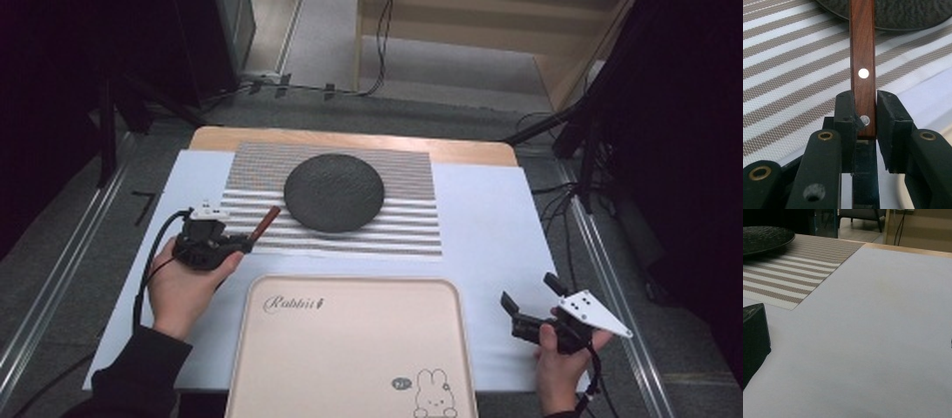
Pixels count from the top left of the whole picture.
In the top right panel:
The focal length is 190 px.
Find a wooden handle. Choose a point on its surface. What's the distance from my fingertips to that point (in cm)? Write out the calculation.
Where the fingertips would meet: pixel (862, 107), depth ≈ 11.2 cm
Wooden handle: pixel (861, 65), depth ≈ 10.5 cm
Ahead = object depth - fingertip depth = 10.5 - 11.2 = -0.7 cm
Right of the fingertips ≈ -0.1 cm
Down from the fingertips ≈ -2.4 cm
Straight-line distance = √(ahead² + right² + down²) = √((-0.7)² + (-0.1)² + (-2.4)²) = 2.5 cm
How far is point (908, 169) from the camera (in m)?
0.077
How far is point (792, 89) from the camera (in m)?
0.175
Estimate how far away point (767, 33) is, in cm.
19.9
